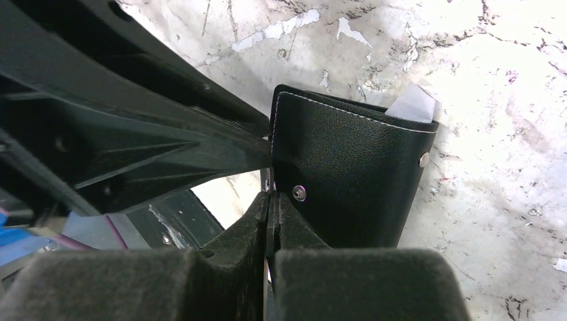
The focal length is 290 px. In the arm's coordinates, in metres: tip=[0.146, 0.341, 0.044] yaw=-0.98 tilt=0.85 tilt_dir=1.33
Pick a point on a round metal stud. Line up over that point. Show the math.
Round metal stud: at (300, 194)
Spot straight below the gripper: (306, 180)
Offset right in the picture ≈ 0.011 m (measured parallel to the ground, though from here the point appears left of the landing spot)
Offset up in the picture ≈ 0.001 m
Picture right, in the arm's axes = (cos(yaw), sin(yaw)) = (cos(-0.98), sin(-0.98)) = (0.557, -0.830)
Picture up, in the arm's axes = (-sin(yaw), cos(yaw)) = (0.830, 0.557)
Move = offset right * picture right + offset up * picture up = 0.011 * (0.557, -0.830) + 0.001 * (0.830, 0.557) = (0.007, -0.009) m
Target = tip + move = (0.146, 0.341) + (0.007, -0.009) = (0.153, 0.332) m
Length of the move = sqrt(0.007^2 + (-0.009)^2) = 0.011 m
Already lined up (within 0.02 m)? 0.011 < 0.02, so yes
